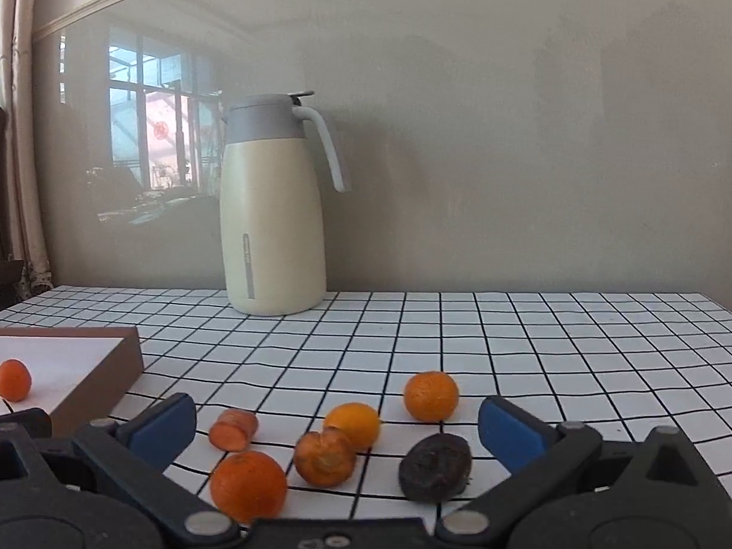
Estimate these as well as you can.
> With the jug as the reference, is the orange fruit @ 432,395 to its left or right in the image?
right
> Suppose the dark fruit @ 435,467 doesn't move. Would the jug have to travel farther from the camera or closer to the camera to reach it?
closer
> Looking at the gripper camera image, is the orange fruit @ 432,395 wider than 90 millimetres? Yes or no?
No
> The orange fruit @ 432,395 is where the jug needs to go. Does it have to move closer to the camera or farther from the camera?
closer
